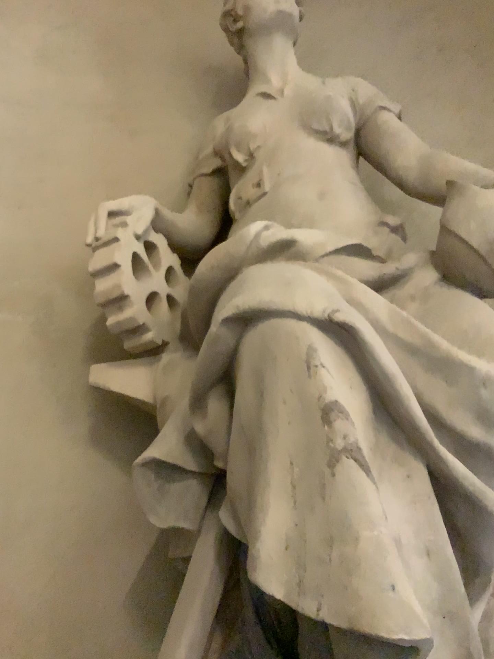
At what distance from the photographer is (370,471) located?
40.6 inches

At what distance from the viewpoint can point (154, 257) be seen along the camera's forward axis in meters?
2.02

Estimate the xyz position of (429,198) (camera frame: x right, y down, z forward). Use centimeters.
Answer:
(66, -47, 202)

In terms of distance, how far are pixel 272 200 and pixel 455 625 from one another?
1467 mm

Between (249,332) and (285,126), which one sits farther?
(285,126)

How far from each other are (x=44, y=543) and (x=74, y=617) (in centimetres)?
28

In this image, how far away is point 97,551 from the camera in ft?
6.80

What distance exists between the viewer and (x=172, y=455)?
5.20ft

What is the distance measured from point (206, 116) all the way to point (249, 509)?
7.79 ft

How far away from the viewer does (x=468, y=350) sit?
4.57 feet

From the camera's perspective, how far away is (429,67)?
10.0 feet

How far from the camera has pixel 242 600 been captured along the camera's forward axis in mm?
1620

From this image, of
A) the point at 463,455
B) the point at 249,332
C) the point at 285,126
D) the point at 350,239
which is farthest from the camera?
the point at 285,126

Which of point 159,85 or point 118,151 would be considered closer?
point 118,151

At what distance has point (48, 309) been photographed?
2.27 metres

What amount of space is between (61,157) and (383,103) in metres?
1.44

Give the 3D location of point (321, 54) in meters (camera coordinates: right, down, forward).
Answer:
(0.44, -1.62, 3.29)

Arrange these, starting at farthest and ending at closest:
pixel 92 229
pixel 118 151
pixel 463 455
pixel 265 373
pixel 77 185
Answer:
pixel 118 151 → pixel 77 185 → pixel 92 229 → pixel 463 455 → pixel 265 373

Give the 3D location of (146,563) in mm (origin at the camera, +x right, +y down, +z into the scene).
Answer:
(-388, 904, 2125)

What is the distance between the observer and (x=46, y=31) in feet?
8.80

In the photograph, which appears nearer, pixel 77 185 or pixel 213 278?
pixel 213 278

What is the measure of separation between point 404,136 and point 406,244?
469 millimetres

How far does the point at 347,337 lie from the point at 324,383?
14cm
